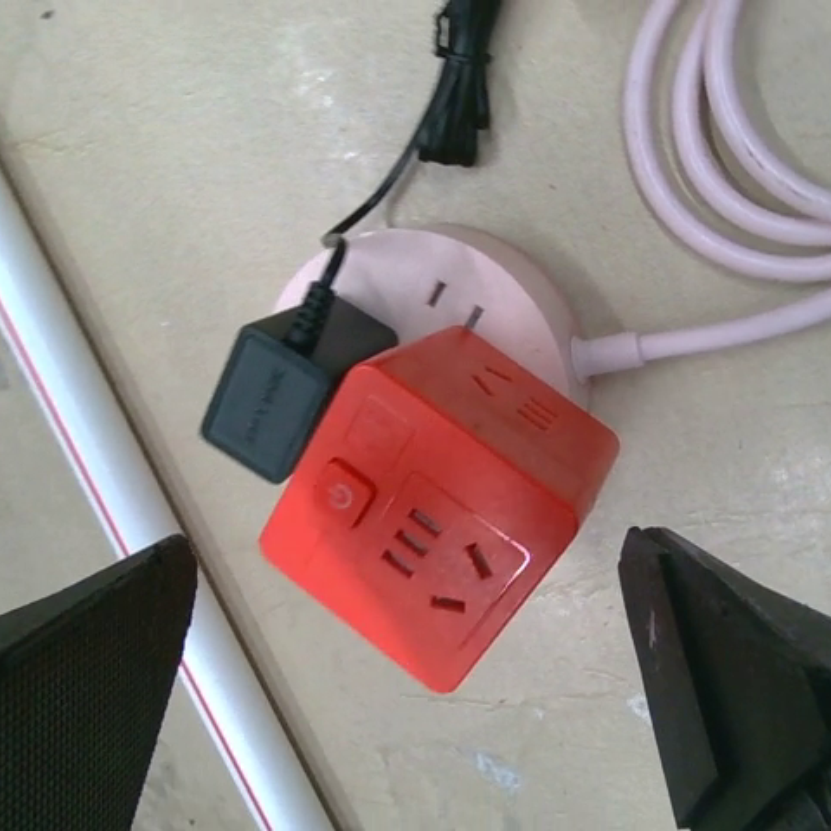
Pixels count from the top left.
Along the camera's left-right direction, which way would the red cube socket have to move to get closer to the black plug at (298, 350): right or left?
(A) right
(B) left
=> (B)
If this shot were printed on clear film and looked at from the front, would the red cube socket appear on the left or right of the black plug?
(A) right
(B) left
=> (A)
